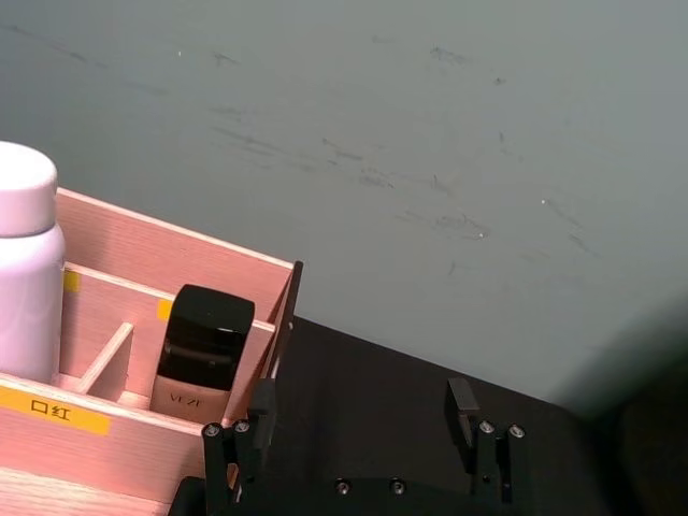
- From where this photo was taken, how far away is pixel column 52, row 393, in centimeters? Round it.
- 18 cm
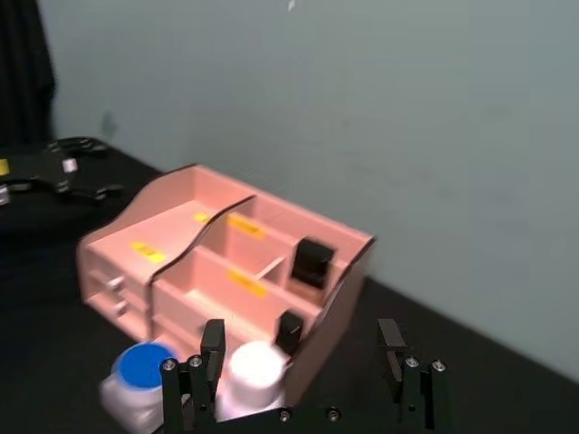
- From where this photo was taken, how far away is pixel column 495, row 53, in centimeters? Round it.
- 42 cm
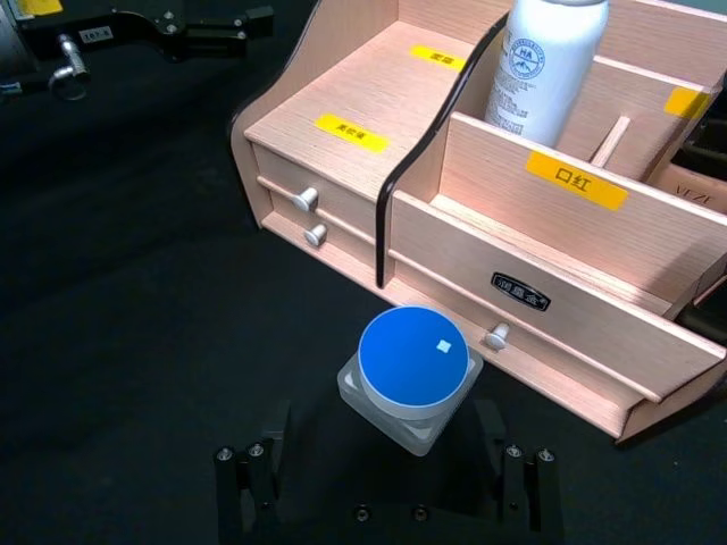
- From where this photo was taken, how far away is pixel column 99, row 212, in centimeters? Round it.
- 35 cm
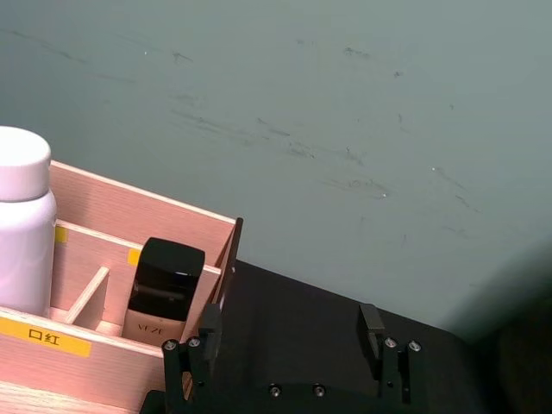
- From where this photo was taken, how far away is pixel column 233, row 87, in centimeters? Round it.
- 37 cm
